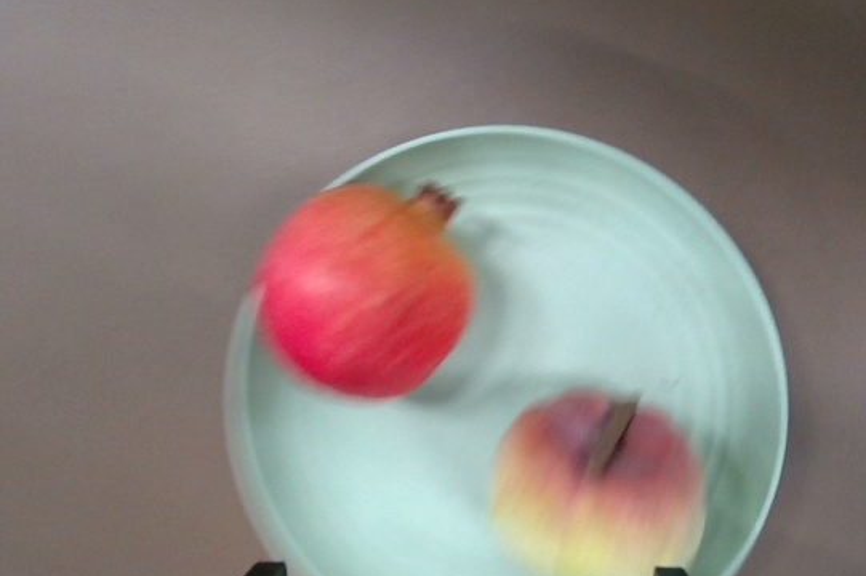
Prompt: Now find how far the pale green plate @ x=613, y=287 is from the red pomegranate-like fruit @ x=364, y=287. Measure in meters. Just the number.
Response: 0.108

Prompt: I need the width of the red pomegranate-like fruit @ x=364, y=287. Measure in meters. Just the number.
Response: 0.075

Prompt: For this image, determine the depth of the red pomegranate-like fruit @ x=364, y=287. Measure in meters. Just the number.
Response: 0.202

